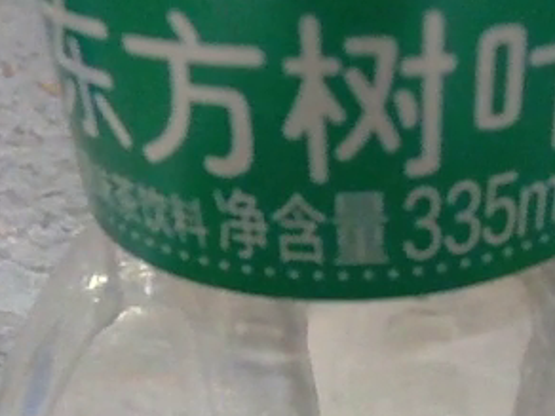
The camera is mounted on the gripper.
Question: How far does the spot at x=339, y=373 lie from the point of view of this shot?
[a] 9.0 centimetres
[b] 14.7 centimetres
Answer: [a]

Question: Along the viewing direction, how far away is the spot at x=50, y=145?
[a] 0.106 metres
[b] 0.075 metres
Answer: [a]

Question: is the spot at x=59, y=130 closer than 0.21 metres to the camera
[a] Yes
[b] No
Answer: [a]

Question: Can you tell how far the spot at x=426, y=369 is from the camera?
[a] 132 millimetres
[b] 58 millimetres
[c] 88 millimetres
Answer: [c]

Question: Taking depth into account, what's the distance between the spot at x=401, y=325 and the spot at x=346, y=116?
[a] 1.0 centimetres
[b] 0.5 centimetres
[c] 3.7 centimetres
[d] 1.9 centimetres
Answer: [c]

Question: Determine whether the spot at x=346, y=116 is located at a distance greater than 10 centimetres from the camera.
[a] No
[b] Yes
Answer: [a]

